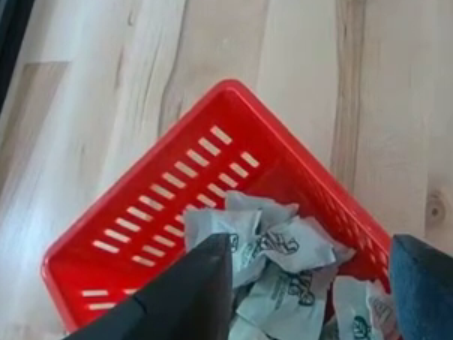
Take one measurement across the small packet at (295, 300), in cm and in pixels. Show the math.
True span ≈ 2.8 cm
Opposite edges: (251, 290), (324, 308)
Apparent span = √((324 - 251)² + (308 - 290)²) = 75 px
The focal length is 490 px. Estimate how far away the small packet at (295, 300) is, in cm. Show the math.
Depth = focal length × true span / apparent span = 490 × 2.8 / 75 = 18.3 cm
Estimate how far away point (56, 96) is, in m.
0.305
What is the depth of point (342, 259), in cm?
20.3
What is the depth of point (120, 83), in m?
0.288
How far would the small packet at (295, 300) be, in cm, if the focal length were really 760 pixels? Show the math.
Depth = focal length × true span / apparent span = 760 × 2.8 / 75 = 28.4 cm
